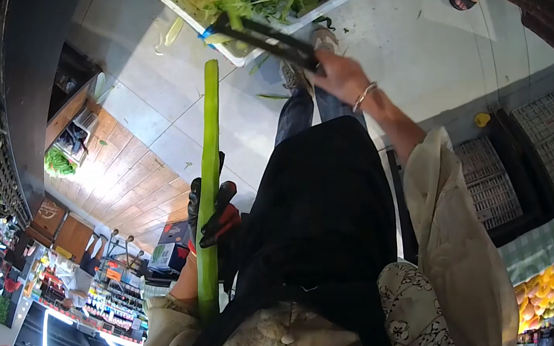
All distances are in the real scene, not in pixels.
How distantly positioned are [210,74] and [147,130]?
4.092 ft

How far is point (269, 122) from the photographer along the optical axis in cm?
118.1

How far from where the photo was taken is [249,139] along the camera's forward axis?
1.26 m

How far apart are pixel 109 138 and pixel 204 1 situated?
4.110 ft

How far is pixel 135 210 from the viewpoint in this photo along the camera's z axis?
87.79 inches

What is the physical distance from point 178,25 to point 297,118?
2.117ft

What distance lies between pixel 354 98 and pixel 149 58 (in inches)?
39.66

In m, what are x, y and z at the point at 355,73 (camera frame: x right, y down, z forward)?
(0.137, -0.165, 0.362)

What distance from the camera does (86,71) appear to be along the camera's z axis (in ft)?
2.91

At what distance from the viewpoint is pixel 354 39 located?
803mm

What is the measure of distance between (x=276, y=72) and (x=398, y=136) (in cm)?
75.3

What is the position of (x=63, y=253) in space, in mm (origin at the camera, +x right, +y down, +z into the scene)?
(-3111, 1205, 2319)

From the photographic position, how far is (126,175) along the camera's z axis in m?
1.71

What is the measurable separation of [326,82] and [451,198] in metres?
0.27

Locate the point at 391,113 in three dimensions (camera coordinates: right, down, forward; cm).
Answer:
(18.4, -9.4, 34.0)

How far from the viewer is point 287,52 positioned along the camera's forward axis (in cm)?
35.9

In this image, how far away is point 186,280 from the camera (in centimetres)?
34.1

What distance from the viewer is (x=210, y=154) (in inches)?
12.35
